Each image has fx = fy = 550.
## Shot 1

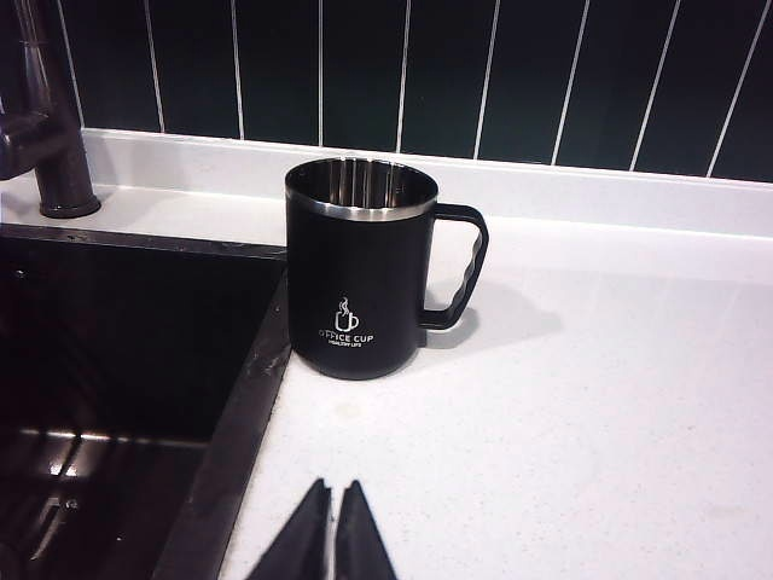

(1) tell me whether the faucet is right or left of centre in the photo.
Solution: Left
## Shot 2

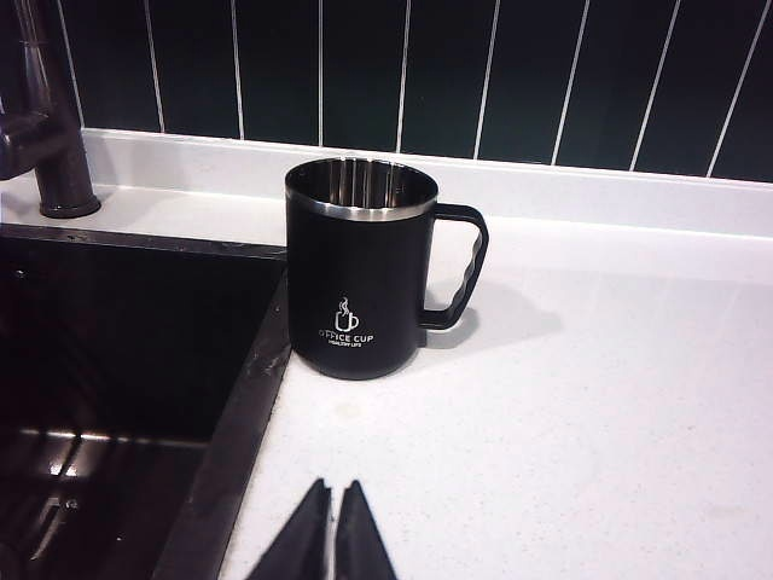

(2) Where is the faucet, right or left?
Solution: Left
